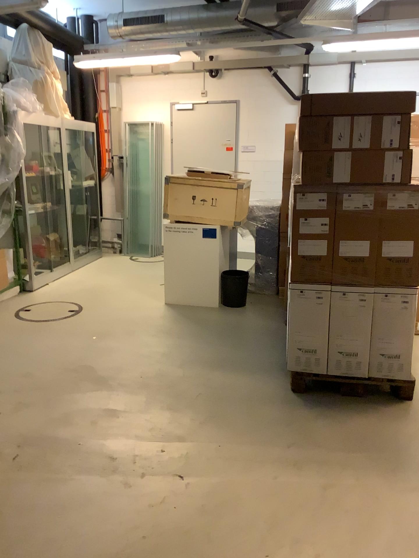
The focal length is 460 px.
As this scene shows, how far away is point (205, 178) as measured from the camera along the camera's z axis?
4.78 meters

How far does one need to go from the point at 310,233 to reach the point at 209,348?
55.3 inches

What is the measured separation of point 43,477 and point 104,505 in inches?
15.6

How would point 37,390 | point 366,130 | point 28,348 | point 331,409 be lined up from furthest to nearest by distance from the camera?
point 28,348 → point 37,390 → point 331,409 → point 366,130

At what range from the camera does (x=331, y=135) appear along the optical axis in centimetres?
277

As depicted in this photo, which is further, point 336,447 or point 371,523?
point 336,447

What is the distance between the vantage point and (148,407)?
2.93 meters

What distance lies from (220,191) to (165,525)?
3.36 metres

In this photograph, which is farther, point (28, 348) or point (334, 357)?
point (28, 348)

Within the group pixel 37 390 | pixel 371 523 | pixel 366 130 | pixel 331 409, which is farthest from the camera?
pixel 37 390

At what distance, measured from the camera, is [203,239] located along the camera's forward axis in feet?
15.8

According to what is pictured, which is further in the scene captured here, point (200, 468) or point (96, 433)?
point (96, 433)

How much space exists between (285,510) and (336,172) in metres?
1.88

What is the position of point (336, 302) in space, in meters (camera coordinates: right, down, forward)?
(0.81, 0.19, 2.95)

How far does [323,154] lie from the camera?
9.20ft

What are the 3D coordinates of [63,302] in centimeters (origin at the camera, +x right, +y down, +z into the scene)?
(-154, 32, 492)

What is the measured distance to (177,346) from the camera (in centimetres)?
387

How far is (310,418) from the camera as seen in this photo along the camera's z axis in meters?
2.81

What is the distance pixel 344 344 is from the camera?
3.02 m

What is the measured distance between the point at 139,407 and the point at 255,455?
836 mm

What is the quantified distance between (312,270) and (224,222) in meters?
1.94

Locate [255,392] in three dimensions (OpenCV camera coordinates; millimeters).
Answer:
(314, 805, 3127)

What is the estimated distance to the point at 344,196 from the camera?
283 centimetres
